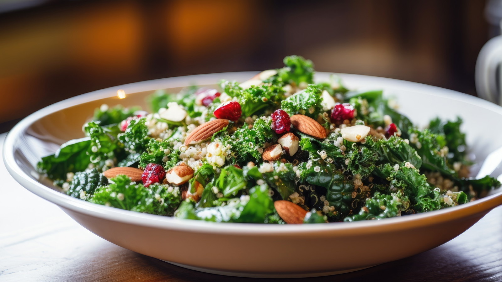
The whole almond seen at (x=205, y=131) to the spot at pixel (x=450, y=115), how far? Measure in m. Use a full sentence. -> The distance of the whole almond seen at (x=205, y=131) from the spot at pixel (x=450, y=115) is about 0.169 m.
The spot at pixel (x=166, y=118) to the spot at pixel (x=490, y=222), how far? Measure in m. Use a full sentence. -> The distance of the spot at pixel (x=166, y=118) from the spot at pixel (x=490, y=222) is about 0.166 m.
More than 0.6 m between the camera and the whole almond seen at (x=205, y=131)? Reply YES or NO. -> NO
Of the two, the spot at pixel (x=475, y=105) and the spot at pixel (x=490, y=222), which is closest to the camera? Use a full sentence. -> Of the spot at pixel (x=490, y=222) and the spot at pixel (x=475, y=105), the one nearer the lens is the spot at pixel (x=490, y=222).
